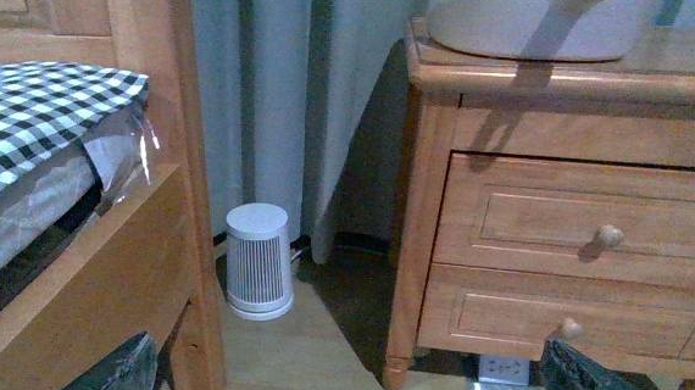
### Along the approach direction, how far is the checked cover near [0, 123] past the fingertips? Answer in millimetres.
225

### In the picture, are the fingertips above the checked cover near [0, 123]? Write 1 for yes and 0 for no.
0

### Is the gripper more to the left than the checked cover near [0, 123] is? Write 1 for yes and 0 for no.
0

